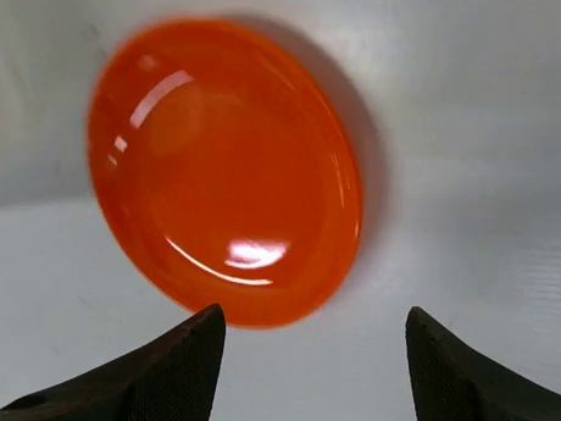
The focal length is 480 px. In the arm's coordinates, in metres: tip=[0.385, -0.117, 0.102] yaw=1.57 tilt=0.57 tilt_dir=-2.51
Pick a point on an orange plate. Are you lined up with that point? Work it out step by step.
Orange plate: pixel (226, 166)
Where the gripper would land: (388, 223)
Offset right in the image ≈ -0.081 m
Offset up in the image ≈ 0.022 m
Image right, in the arm's axes = (cos(yaw), sin(yaw)) = (cos(1.57), sin(1.57)) = (0.001, 1.000)
Image up, in the arm's axes = (-sin(yaw), cos(yaw)) = (-1.000, 0.001)
Move = offset right × image right + offset up × image up = -0.081 × (0.001, 1.000) + 0.022 × (-1.000, 0.001) = (-0.022, -0.081) m
Goal = tip + move = (0.385, -0.117) + (-0.022, -0.081) = (0.363, -0.198) m
Length of the move = √((-0.022)² + (-0.081)²) = 0.084 m
Lined up (within 0.02 m)? 0.084 ≥ 0.02, so no
